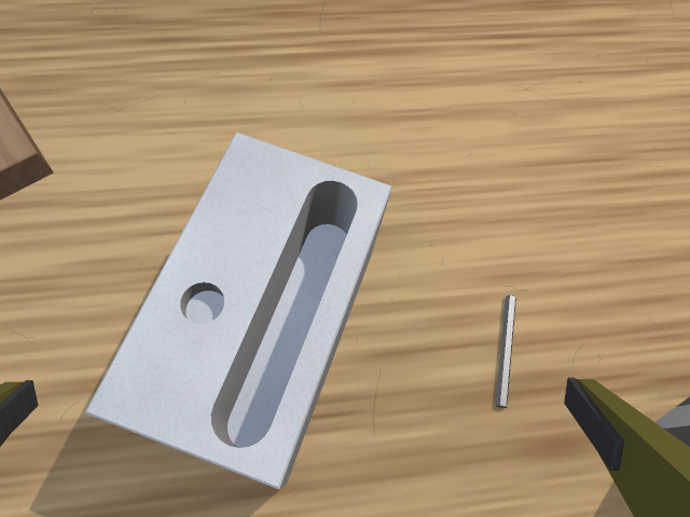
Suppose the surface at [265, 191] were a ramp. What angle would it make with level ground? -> 0 deg.
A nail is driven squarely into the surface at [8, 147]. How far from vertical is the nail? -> 0 deg.
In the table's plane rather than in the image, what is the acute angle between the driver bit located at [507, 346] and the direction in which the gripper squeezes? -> 78 deg.
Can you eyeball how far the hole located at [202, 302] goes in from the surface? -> 0.3 inches.
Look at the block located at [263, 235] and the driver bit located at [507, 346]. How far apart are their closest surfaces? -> 2.2 inches.
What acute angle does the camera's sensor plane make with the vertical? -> 68 deg.
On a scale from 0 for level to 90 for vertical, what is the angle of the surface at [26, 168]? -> 90 deg.
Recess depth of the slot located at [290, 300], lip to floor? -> 1.2 inches.
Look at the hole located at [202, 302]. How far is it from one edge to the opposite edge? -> 0.5 inches.
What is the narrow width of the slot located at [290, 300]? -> 0.6 inches.
